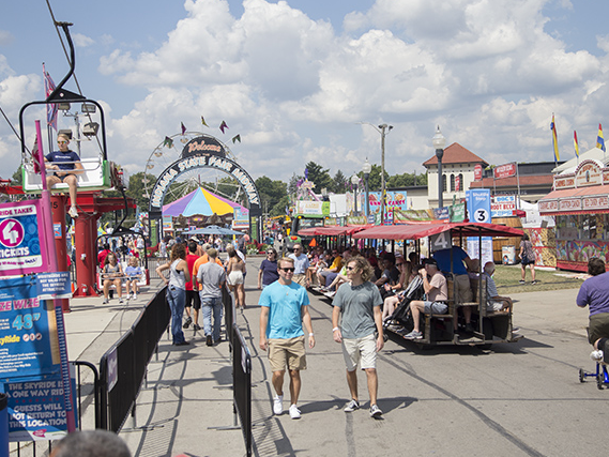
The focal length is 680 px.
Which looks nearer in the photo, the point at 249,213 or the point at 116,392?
the point at 116,392

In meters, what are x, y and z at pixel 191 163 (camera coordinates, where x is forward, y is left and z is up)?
(50.99, 8.32, 4.80)

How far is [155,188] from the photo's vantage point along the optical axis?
4920cm

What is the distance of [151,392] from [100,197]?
12.5 meters

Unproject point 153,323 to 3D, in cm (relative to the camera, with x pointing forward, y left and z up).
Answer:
(1084, 236, -149)

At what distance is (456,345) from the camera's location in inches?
446

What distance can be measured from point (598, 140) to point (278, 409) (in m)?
32.5

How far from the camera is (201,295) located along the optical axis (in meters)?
12.8

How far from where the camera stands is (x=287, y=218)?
2140 inches

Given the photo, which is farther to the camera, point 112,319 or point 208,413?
point 112,319

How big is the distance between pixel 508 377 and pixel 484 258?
38.5 feet

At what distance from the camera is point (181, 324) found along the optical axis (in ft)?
42.1

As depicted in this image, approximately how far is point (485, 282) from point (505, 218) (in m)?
23.5

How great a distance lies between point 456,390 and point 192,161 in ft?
145

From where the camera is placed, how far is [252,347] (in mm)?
12326

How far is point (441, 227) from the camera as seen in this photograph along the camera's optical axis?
11721 millimetres

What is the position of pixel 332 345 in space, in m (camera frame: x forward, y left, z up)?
(12.79, -0.52, -2.19)

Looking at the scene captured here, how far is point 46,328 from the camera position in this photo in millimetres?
5391

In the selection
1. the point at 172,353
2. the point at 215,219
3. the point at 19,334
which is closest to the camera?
the point at 19,334

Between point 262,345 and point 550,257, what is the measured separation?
77.6 ft

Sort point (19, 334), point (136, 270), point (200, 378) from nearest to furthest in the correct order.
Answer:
point (19, 334)
point (200, 378)
point (136, 270)

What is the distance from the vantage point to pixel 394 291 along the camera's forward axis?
14.9 metres
